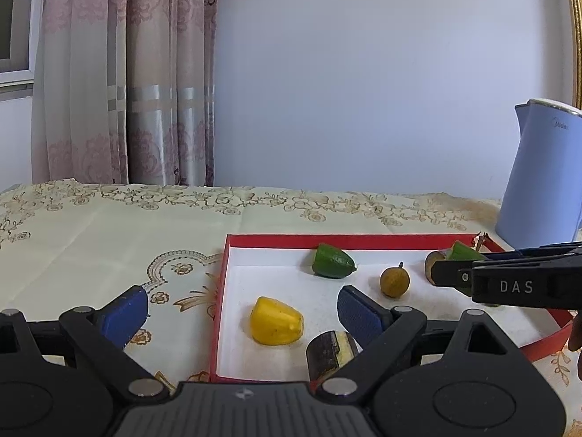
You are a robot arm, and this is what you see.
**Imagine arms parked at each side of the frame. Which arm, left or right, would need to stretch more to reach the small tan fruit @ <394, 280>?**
left

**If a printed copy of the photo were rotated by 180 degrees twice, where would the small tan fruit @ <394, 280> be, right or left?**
right

